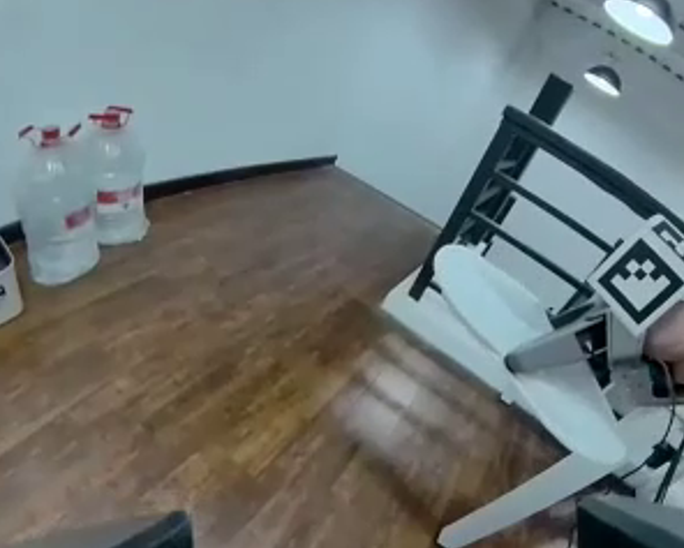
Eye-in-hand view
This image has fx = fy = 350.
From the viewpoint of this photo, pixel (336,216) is 233.6 cm away.
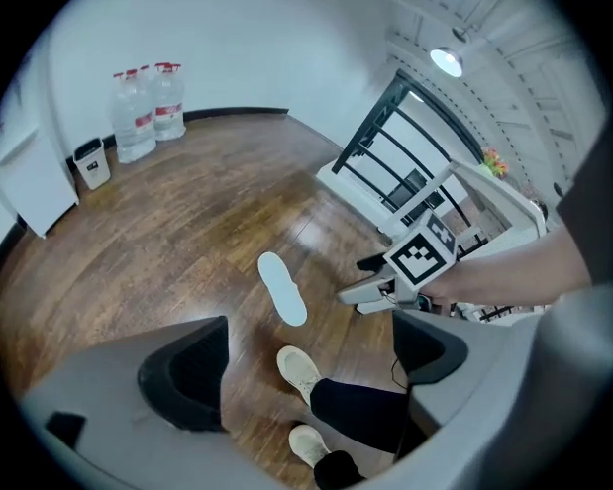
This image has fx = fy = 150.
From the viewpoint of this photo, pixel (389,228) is 119.5 cm away.
